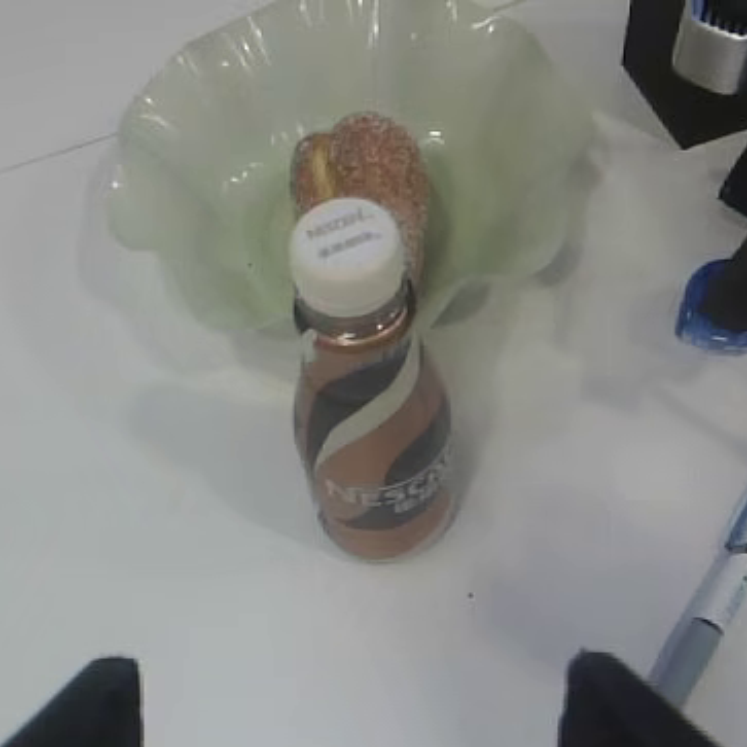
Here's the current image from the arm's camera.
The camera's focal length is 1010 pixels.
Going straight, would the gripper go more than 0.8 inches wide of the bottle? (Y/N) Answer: Y
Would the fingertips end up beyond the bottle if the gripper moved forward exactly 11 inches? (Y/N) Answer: Y
